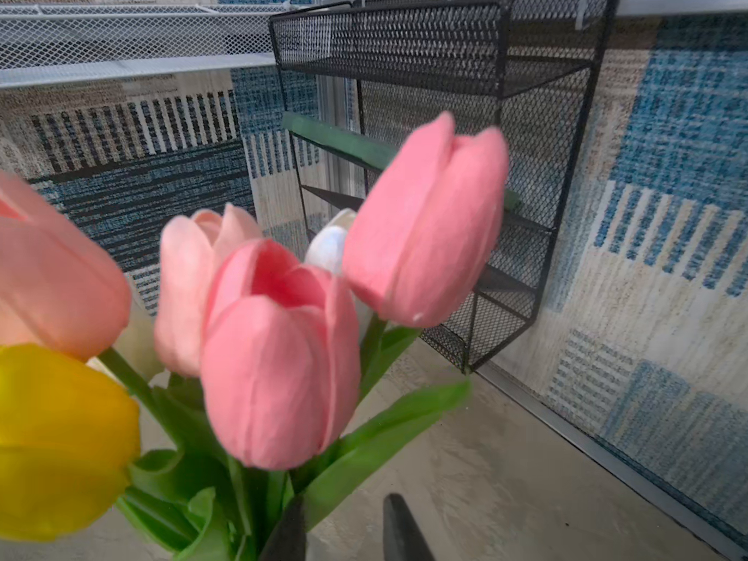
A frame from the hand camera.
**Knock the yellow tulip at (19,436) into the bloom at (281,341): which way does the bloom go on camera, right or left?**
Right.

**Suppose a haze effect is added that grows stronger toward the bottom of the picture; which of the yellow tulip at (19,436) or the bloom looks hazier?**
The yellow tulip.

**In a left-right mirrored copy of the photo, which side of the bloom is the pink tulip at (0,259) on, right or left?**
Right.

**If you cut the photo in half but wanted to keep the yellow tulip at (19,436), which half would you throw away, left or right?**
Right.

